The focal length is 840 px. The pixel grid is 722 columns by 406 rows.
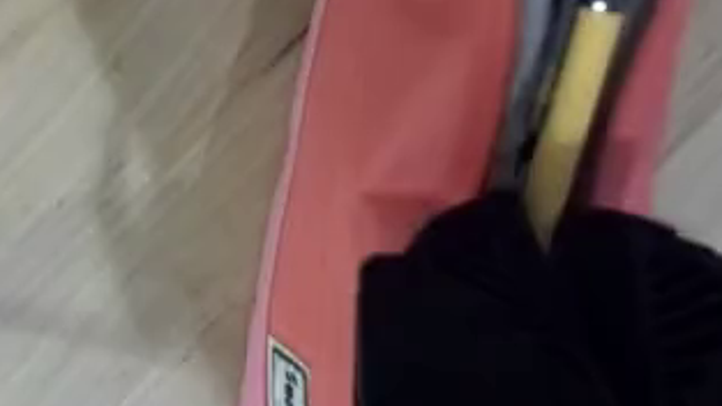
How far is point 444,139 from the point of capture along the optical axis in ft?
0.673

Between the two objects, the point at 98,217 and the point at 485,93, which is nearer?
the point at 485,93

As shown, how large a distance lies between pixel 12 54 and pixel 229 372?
0.416 feet

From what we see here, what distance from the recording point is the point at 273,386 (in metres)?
0.259

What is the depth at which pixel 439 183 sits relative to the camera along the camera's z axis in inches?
7.99

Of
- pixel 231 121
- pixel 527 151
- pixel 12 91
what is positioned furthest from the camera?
pixel 231 121

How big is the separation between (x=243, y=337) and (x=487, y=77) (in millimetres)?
135

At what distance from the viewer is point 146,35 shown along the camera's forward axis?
0.248 metres

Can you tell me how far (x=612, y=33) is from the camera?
0.191m

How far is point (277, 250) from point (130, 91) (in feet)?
0.224

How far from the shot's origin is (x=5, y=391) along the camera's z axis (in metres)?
0.270

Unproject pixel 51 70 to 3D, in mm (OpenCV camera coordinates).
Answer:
(-91, -39, 243)

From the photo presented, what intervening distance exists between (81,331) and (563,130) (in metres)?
0.166

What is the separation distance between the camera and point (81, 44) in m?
0.244

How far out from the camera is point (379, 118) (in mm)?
207

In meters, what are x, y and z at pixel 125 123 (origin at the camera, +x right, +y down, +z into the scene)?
(-0.072, -0.024, 0.254)

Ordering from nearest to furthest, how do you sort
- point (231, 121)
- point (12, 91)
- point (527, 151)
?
1. point (527, 151)
2. point (12, 91)
3. point (231, 121)

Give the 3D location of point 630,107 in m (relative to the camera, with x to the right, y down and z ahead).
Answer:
(0.065, -0.023, 0.203)

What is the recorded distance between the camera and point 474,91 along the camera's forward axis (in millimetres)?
204

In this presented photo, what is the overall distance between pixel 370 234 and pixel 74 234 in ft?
0.348

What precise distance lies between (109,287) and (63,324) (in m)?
0.019

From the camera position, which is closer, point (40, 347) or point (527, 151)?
point (527, 151)
